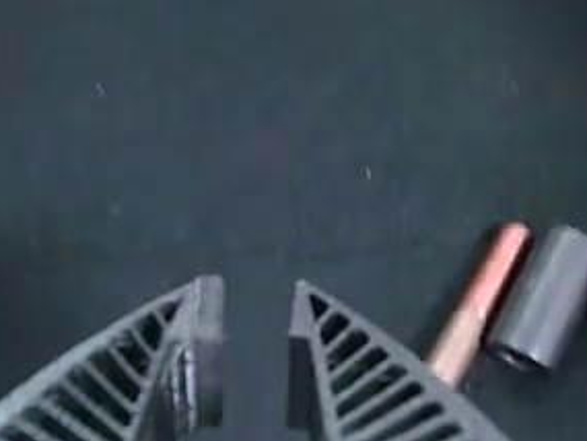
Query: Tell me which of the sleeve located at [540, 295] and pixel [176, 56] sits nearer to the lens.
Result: In the depth comparison of the sleeve located at [540, 295] and pixel [176, 56], the closer one is the sleeve located at [540, 295].
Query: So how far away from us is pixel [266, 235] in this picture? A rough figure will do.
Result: From the lens, pixel [266, 235] is about 10 inches away.
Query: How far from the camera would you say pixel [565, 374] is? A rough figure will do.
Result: Pixel [565, 374] has a depth from the camera of 9 inches.
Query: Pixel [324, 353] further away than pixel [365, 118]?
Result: No.
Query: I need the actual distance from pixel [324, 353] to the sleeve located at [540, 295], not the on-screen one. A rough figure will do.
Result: The straight-line distance between pixel [324, 353] and the sleeve located at [540, 295] is 5 inches.
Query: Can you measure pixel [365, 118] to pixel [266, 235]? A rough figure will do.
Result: The Euclidean distance from pixel [365, 118] to pixel [266, 235] measures 2 inches.
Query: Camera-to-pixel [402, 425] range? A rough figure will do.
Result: Looking through the camera, pixel [402, 425] is about 4 inches away.
